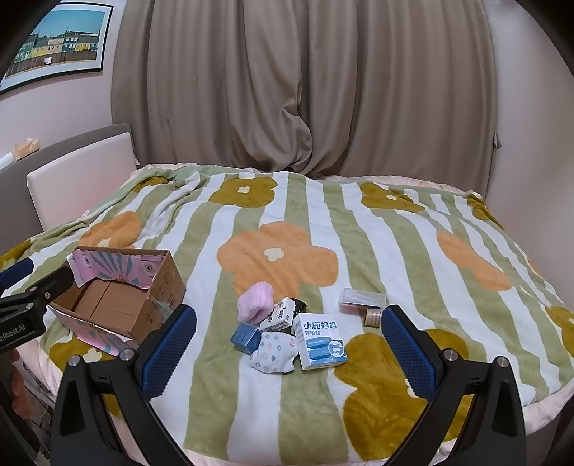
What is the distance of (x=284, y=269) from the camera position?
17.79 inches

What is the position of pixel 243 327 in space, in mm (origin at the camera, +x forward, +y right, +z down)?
(327, -68, 129)

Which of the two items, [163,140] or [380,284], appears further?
[163,140]

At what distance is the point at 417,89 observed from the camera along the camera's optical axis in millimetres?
741

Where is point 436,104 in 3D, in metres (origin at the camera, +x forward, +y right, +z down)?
(0.757, 0.767, -0.715)

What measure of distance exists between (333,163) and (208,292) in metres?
0.880

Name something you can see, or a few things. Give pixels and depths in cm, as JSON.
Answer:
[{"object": "fluffy pink rolled sock", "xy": [254, 303], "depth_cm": 33.3}, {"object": "plush green-and-white striped flower blanket", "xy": [272, 214], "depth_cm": 67.4}, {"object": "beige curtain", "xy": [305, 89], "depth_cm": 81.5}, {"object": "small dark blue box", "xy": [245, 337], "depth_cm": 31.0}, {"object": "white patterned pouch", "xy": [274, 353], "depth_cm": 28.3}, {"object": "white-and-blue printed carton", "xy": [321, 340], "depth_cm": 29.5}]

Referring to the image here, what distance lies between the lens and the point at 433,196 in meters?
0.801

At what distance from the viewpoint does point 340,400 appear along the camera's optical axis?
22.0 cm

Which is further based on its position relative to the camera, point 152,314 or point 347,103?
point 347,103

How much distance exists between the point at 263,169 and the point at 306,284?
770 mm

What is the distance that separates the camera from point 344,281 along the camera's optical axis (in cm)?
43.7

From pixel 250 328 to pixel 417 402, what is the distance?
0.270 meters

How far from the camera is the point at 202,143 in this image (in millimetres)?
1008

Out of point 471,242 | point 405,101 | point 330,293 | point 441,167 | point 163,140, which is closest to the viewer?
point 330,293

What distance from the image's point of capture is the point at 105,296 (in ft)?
1.207

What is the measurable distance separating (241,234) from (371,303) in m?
0.364

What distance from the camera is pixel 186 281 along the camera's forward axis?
1.388 ft
